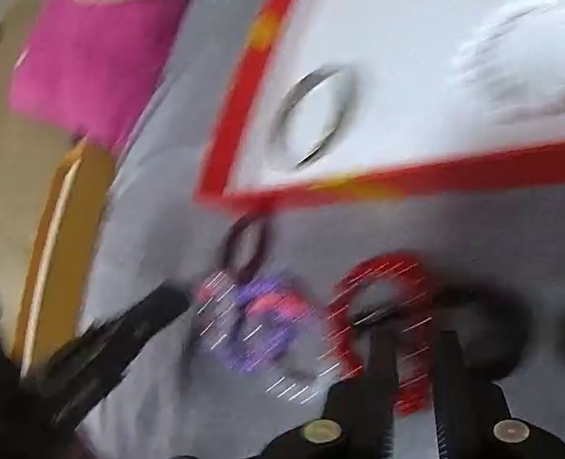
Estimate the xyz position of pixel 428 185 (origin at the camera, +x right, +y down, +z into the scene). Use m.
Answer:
(0.054, -0.017, 0.164)

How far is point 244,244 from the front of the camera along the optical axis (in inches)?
10.79

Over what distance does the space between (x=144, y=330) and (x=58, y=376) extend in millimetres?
59

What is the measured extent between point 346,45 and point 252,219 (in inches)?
4.68

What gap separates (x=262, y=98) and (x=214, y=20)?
238 millimetres

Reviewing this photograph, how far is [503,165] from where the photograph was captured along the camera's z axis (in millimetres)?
131

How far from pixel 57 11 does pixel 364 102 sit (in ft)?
2.191

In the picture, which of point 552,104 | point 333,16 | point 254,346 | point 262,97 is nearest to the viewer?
point 552,104

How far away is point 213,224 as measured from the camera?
31.4cm

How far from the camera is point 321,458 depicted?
0.244 ft

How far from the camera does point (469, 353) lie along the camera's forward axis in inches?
5.51

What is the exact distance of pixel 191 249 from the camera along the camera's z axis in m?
0.326

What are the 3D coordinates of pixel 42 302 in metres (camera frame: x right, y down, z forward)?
(-0.333, 0.095, 0.558)

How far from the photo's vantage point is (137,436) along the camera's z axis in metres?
0.323

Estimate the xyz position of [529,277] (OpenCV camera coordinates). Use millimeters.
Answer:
(79, 16, 132)

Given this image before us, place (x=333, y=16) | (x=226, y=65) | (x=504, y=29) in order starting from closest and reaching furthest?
(x=504, y=29) → (x=333, y=16) → (x=226, y=65)

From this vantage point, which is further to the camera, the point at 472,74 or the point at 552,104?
the point at 472,74

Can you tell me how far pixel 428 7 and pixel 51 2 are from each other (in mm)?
725

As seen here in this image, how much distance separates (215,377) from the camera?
25.3 cm

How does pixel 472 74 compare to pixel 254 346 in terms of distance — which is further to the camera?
pixel 254 346

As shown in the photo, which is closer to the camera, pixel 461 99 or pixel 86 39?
pixel 461 99

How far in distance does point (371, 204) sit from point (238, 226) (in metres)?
0.109

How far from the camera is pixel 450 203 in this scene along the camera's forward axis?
16.6 cm
